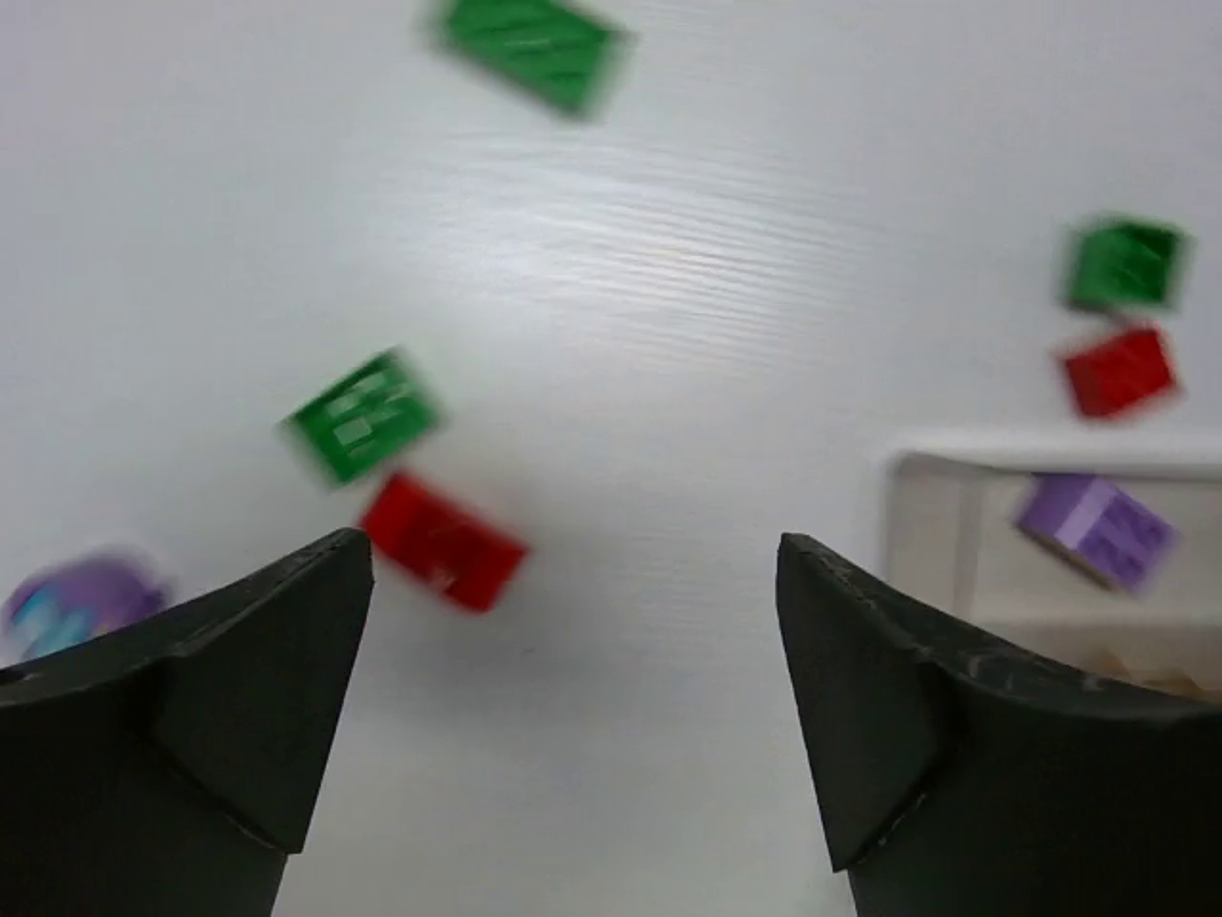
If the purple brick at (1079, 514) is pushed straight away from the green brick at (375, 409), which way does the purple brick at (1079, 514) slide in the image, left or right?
Right
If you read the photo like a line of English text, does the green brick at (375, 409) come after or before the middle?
Before
